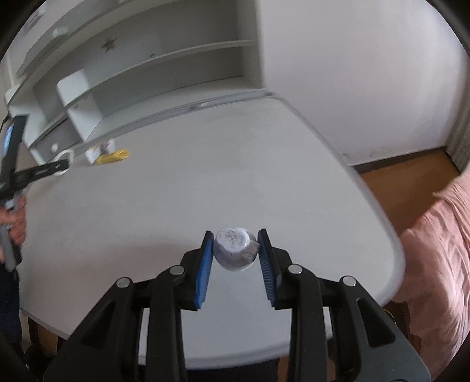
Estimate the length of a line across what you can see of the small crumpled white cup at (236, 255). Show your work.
True size ≈ 2.8 cm
Edges: (236, 227), (236, 271)
Size in the image = 271 - 227 = 44 px
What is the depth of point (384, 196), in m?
0.87
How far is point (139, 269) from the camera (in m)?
0.14
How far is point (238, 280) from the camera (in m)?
0.13
